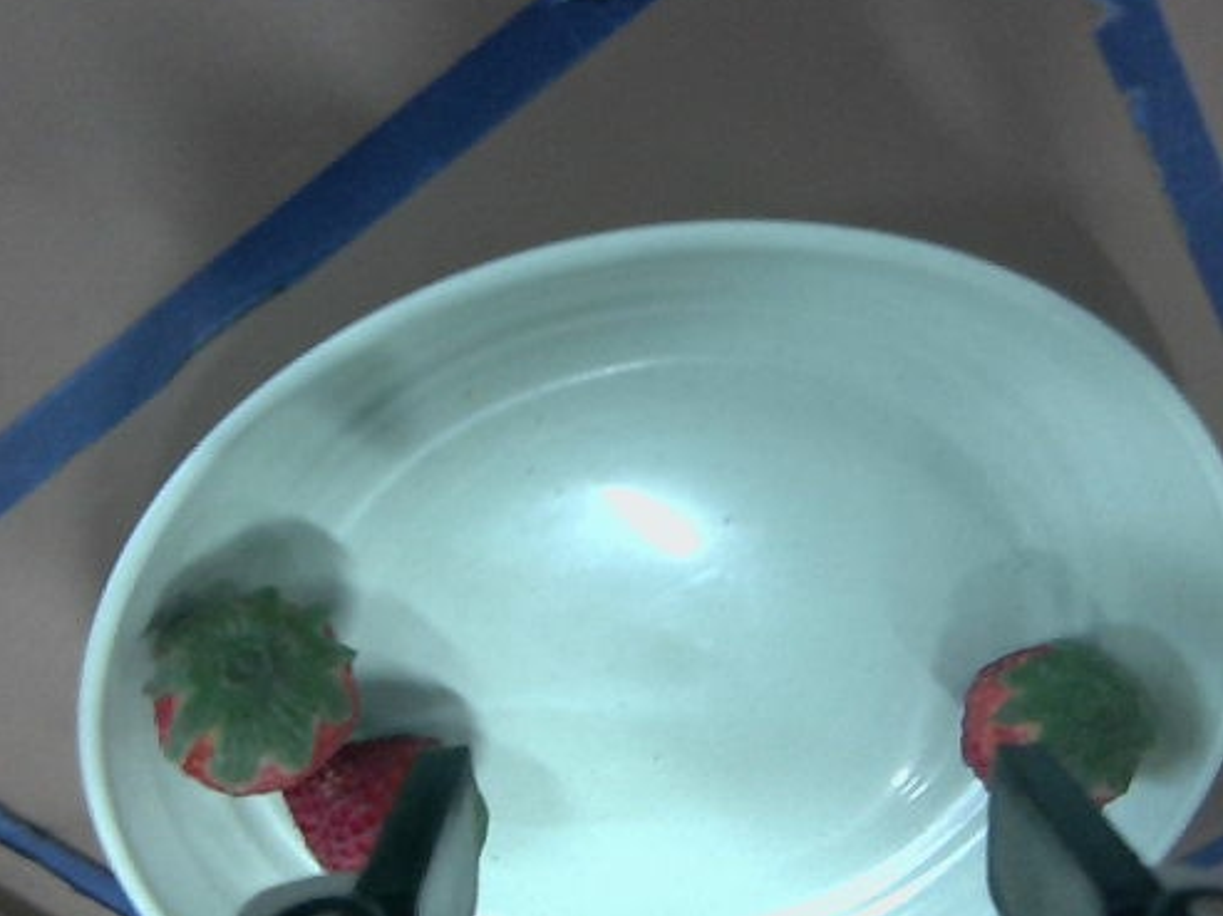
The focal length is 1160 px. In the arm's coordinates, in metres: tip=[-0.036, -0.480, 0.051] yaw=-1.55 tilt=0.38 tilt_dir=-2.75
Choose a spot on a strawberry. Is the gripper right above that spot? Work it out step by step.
Strawberry: pixel (251, 691)
Where the gripper would land: (676, 578)
Offset right in the image ≈ -0.070 m
Offset up in the image ≈ -0.001 m
Image right, in the arm's axes = (cos(yaw), sin(yaw)) = (cos(-1.55), sin(-1.55)) = (0.021, -1.000)
Image up, in the arm's axes = (-sin(yaw), cos(yaw)) = (1.000, 0.021)
Move = offset right · image right + offset up · image up = -0.070 · (0.021, -1.000) + (-0.001) · (1.000, 0.021) = (-0.002, 0.070) m
Target = tip + move = (-0.036, -0.480) + (-0.002, 0.070) = (-0.038, -0.410) m
Length of the move = √((-0.002)² + 0.070²) = 0.070 m
Lined up (within 0.02 m)? 0.070 ≥ 0.02, so no
